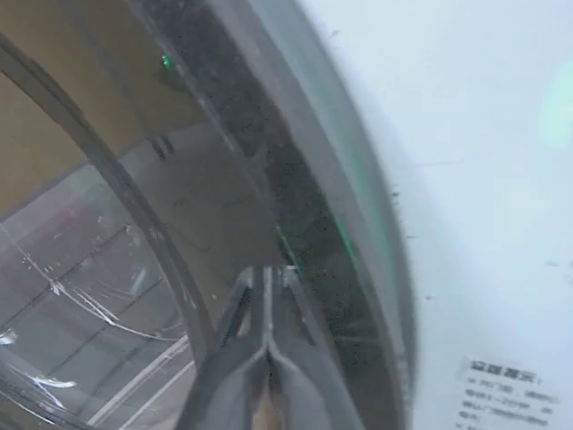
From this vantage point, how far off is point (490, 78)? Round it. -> 0.11 meters
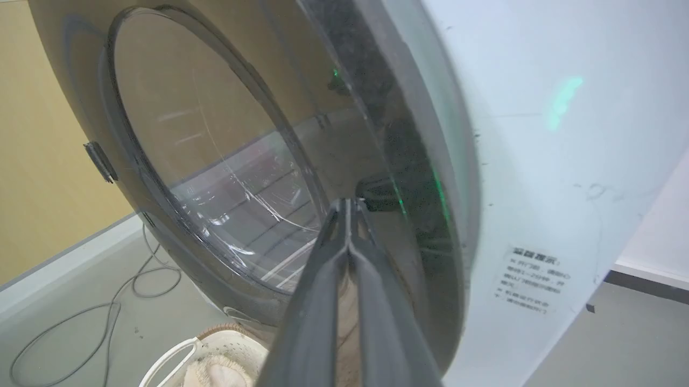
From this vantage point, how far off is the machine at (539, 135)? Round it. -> 0.11 meters
